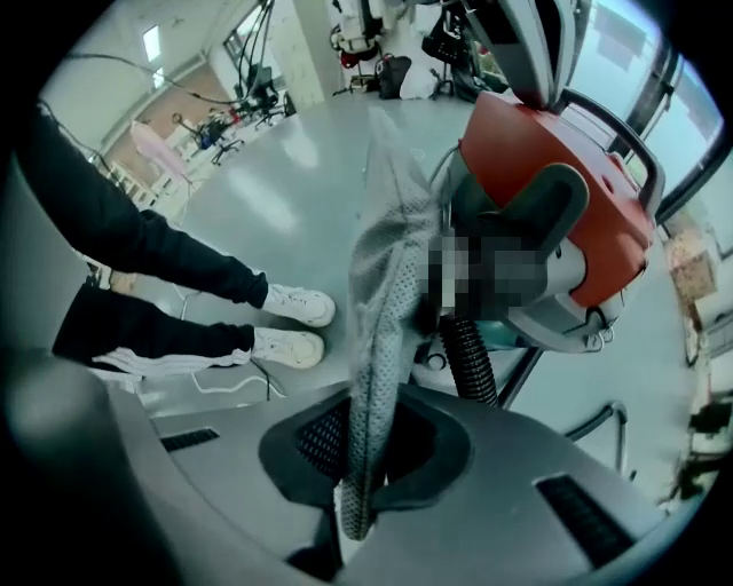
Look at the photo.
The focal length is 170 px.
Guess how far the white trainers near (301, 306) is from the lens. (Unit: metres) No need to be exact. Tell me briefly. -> It's roughly 0.44 m from the lens.
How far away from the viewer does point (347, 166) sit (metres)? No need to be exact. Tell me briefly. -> 0.71 m.
